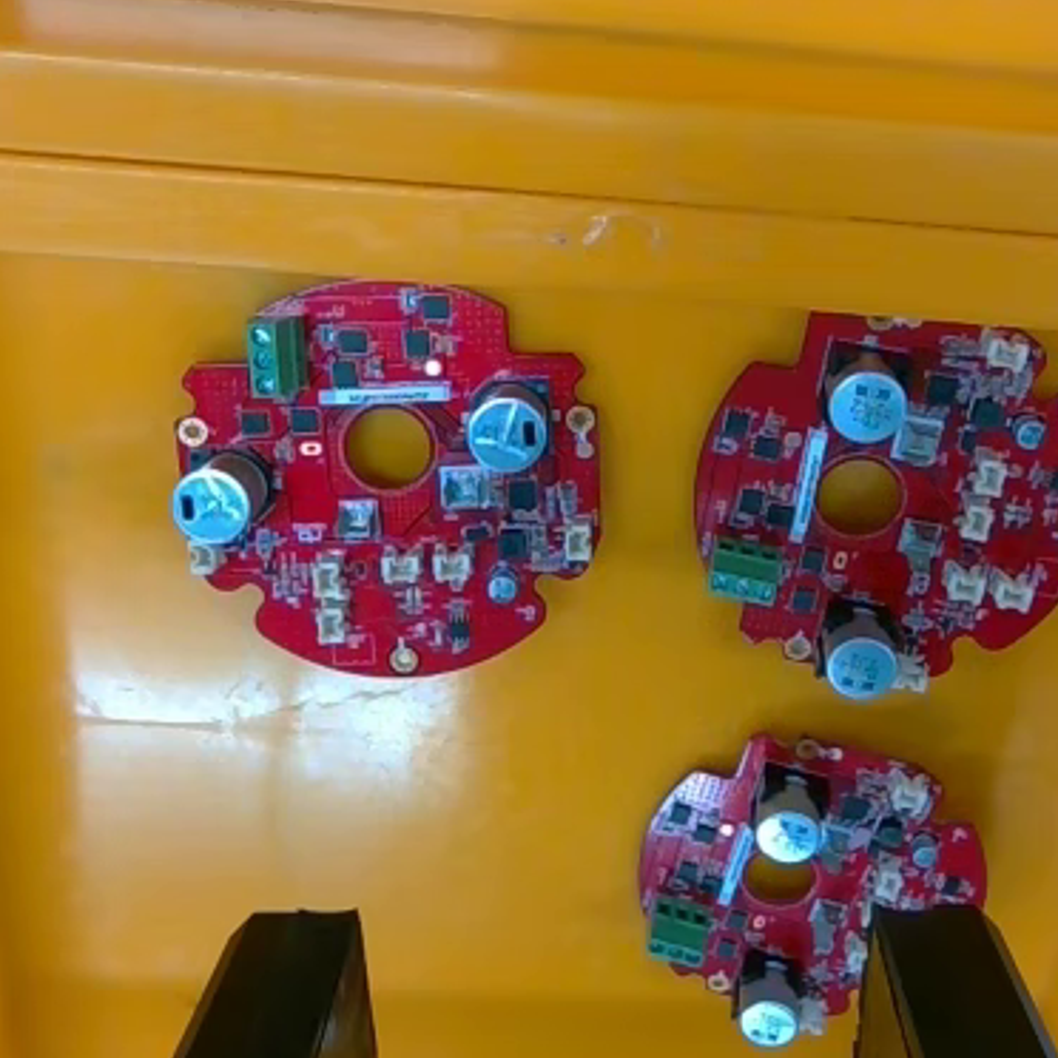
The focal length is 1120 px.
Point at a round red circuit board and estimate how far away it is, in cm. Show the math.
Pixel: (871, 826)
Edges: (672, 965), (924, 771)
Apparent size = √((924 - 672)² + (965 - 771)²) = 318 px
Actual size ≈ 8.5 cm
Depth = focal length · actual size / apparent size = 1120 · 8.5 / 318 = 29.9 cm
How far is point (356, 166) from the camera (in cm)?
16.6
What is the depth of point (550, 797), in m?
0.293
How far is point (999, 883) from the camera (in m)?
0.312
